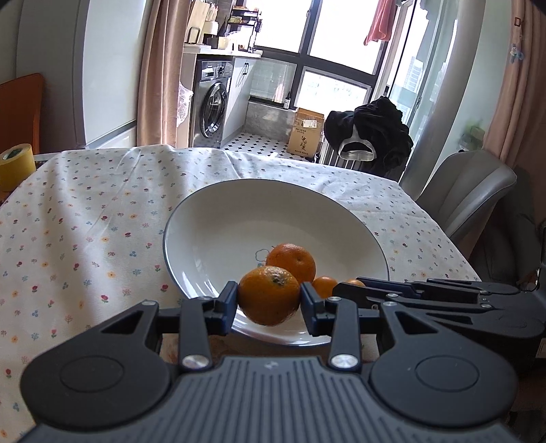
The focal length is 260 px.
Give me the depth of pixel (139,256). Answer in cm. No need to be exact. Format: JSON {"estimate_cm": 22}
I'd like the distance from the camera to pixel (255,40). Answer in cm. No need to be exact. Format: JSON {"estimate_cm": 214}
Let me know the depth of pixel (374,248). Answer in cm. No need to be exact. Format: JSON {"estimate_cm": 25}
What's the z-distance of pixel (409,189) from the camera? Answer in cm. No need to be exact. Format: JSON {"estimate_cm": 121}
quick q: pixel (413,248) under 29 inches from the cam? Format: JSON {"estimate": true}
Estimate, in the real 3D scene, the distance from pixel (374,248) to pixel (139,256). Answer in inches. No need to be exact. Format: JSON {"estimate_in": 9}
